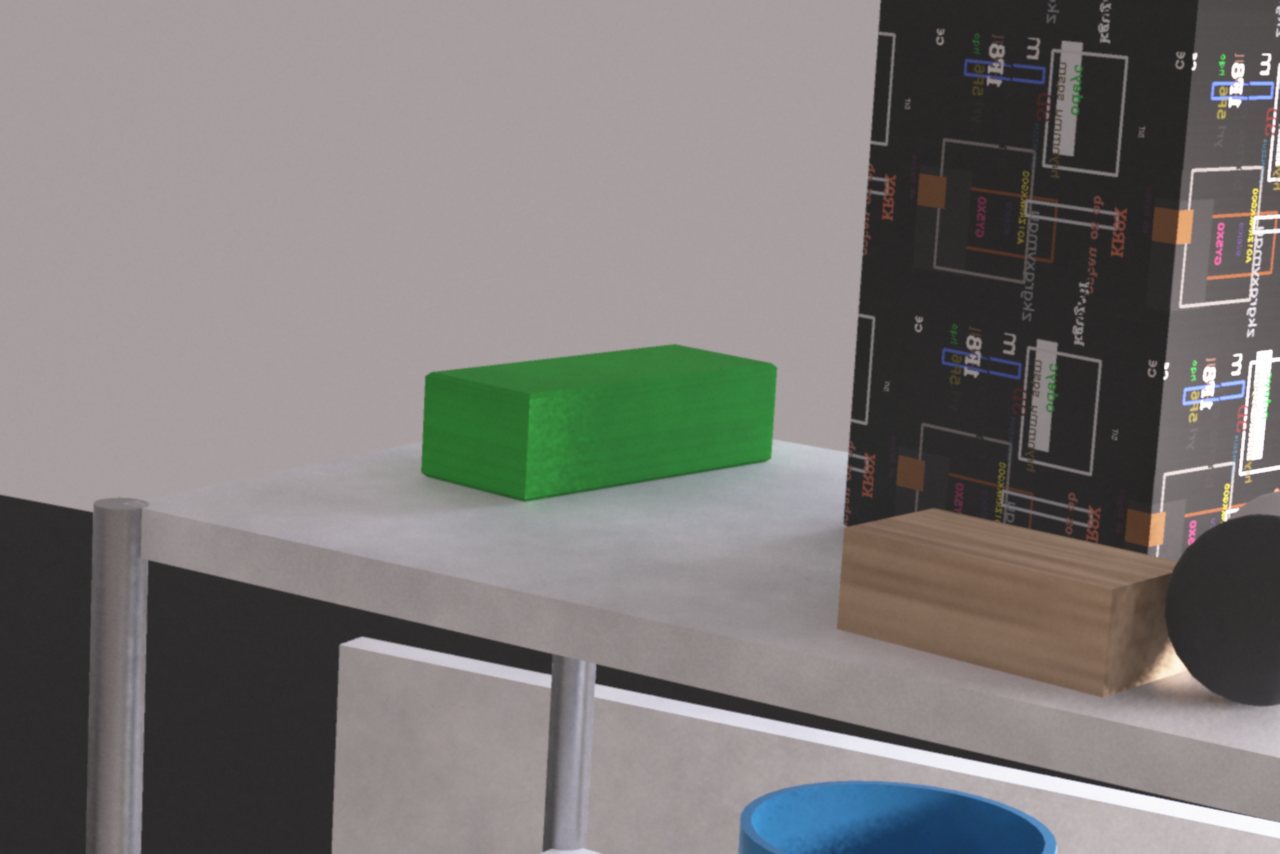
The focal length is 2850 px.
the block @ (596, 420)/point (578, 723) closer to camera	the block @ (596, 420)
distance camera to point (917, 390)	777 mm
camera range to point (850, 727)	5252 mm
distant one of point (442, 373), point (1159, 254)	point (442, 373)
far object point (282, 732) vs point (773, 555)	point (282, 732)
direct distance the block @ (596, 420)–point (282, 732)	4277 mm
